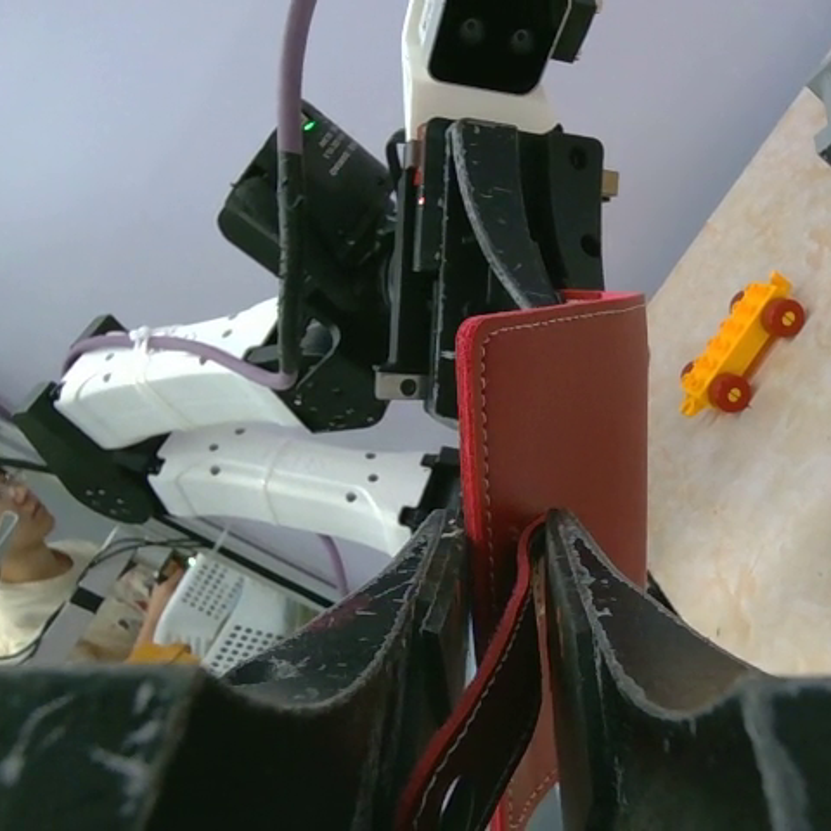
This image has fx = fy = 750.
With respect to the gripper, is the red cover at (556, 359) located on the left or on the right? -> It's right for the red cover at (556, 359).
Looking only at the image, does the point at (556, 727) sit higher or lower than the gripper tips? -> In the image, the point at (556, 727) appears lower than the gripper tips.
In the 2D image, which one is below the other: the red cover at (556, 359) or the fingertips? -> The fingertips appear below the red cover at (556, 359) in the 2D image.
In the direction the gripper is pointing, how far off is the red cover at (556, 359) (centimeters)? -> About 2.4 cm.
